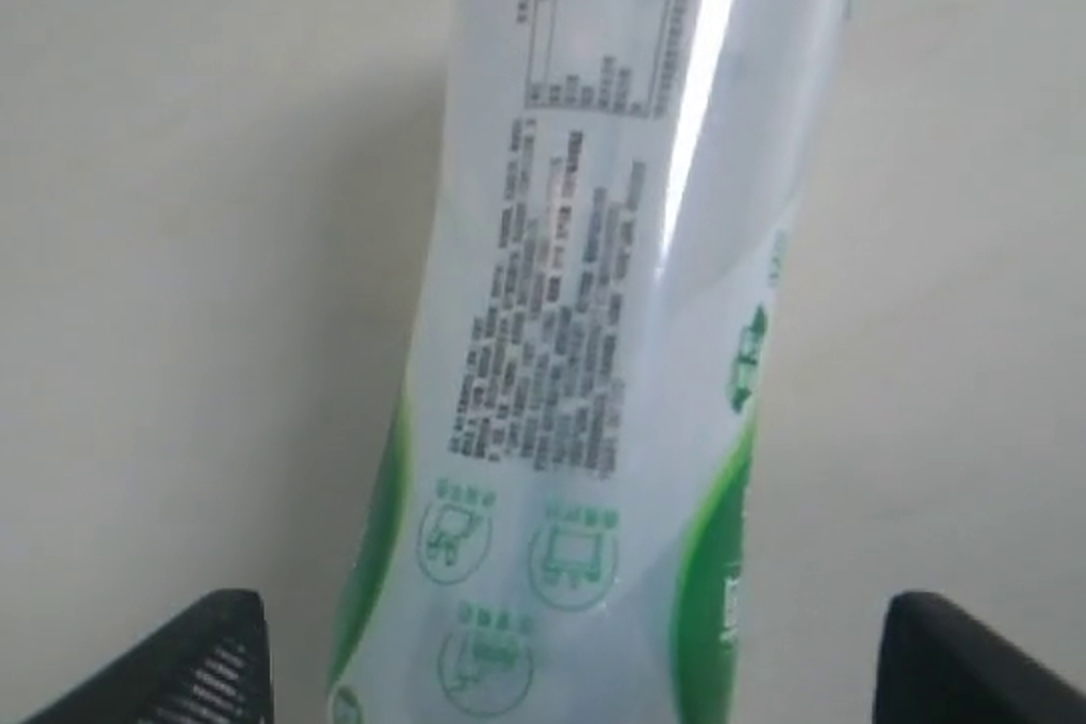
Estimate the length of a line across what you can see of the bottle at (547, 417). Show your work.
True span ≈ 5.1 cm
Edges: (405, 394), (748, 451)
Span in the image = √((748 - 405)² + (451 - 394)²) = 348 px
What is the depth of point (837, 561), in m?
0.177
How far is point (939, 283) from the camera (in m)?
0.176
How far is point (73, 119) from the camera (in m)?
0.232
